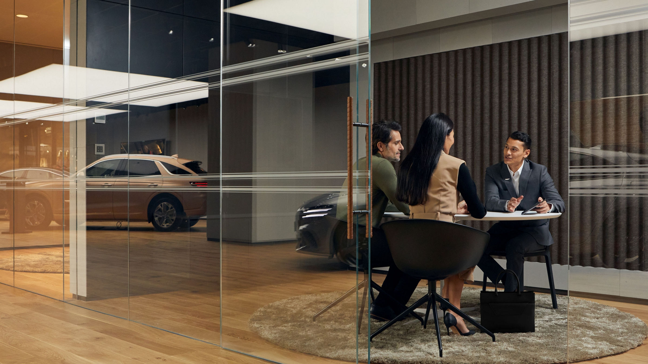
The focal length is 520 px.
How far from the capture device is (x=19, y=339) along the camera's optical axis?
338cm

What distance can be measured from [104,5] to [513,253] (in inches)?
150

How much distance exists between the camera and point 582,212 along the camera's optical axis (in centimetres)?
250

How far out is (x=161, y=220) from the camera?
12.9 ft

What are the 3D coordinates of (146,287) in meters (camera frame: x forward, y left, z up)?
(3.87, 1.32, -0.79)

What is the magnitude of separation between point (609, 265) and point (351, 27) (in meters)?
1.69

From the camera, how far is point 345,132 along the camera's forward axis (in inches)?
102

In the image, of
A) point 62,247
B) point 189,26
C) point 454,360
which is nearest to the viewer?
point 454,360

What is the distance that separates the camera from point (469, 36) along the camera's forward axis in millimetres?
5668

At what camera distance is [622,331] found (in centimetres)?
263

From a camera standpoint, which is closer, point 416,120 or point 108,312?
point 108,312

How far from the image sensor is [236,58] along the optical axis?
3.14 meters

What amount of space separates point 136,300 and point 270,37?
2252 mm

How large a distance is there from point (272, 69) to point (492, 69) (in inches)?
131

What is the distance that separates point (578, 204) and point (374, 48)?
4414 mm

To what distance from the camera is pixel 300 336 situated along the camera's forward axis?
2.74m

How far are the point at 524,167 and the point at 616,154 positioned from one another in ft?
5.72

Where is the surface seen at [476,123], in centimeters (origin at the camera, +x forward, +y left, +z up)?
(562, -166, 64)

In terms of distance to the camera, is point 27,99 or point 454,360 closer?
point 454,360

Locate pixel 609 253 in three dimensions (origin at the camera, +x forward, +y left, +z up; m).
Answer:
(2.46, -1.36, -0.34)

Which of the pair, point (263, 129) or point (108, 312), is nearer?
point (263, 129)

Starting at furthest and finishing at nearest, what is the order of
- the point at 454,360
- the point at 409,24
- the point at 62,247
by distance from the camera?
the point at 409,24
the point at 62,247
the point at 454,360

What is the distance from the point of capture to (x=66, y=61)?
15.1 feet
